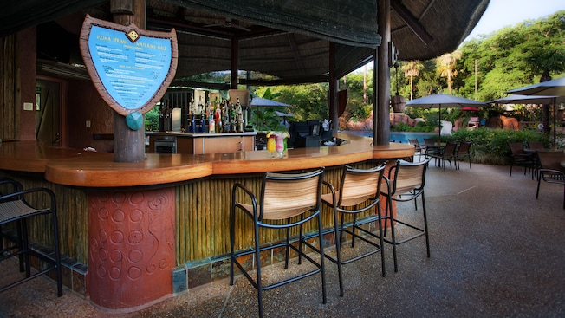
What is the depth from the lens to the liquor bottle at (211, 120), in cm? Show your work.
Opposite edges: (211, 107), (211, 133)
Physical size across the view ~ 35.3 cm
Apparent size = 133 - 107 = 26 px
Focal length ~ 330 px
Distance from the camera = focal length * physical size / apparent size = 330 * 35.3 / 26 = 448.0 cm
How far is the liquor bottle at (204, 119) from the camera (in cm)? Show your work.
Opposite edges: (204, 110), (205, 133)
Physical size across the view ~ 30.1 cm
Apparent size = sqrt((205 - 204)**2 + (133 - 110)**2) = 23 px
Distance from the camera = focal length * physical size / apparent size = 330 * 30.1 / 23 = 431.9 cm
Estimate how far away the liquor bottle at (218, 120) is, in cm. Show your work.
Opposite edges: (218, 107), (219, 132)
Physical size across the view ~ 34.8 cm
Apparent size = sqrt((219 - 218)**2 + (132 - 107)**2) = 25 px
Distance from the camera = focal length * physical size / apparent size = 330 * 34.8 / 25 = 459.4 cm
